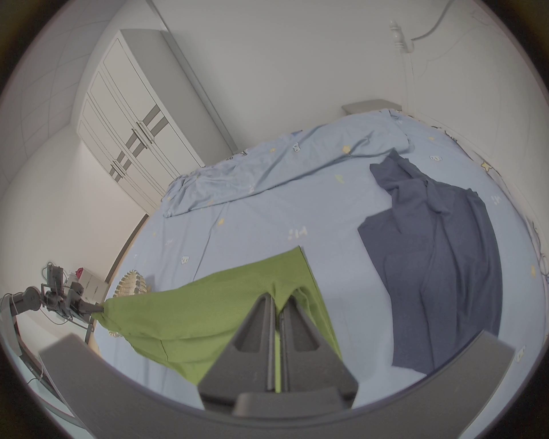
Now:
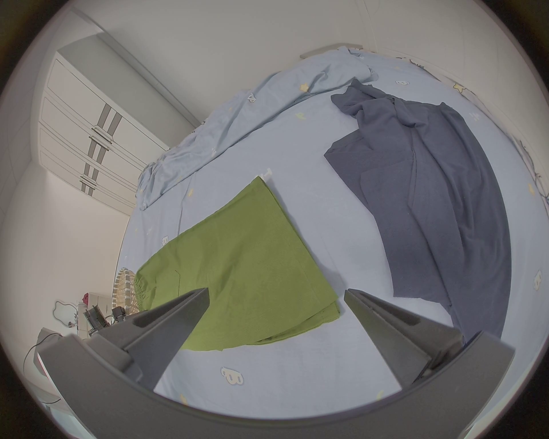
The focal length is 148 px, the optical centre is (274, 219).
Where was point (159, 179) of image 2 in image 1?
[190, 194]
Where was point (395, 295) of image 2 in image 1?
[392, 364]
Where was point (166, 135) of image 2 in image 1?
[204, 152]
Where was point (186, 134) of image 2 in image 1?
[223, 156]
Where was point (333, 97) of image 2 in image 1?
[372, 166]
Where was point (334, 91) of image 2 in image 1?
[373, 159]
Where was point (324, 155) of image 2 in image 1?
[357, 229]
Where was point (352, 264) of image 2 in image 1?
[363, 334]
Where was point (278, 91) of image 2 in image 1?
[322, 148]
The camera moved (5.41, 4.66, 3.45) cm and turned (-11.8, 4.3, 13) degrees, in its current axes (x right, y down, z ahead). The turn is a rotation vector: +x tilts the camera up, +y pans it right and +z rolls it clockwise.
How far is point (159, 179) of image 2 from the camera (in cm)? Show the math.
Match in image 1: (190, 194)
Lens distortion: too large to triangulate
Depth ~ 65.9 cm
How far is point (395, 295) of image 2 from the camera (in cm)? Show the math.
Match in image 1: (392, 364)
Lens distortion: too large to triangulate
Depth ~ 14.0 cm
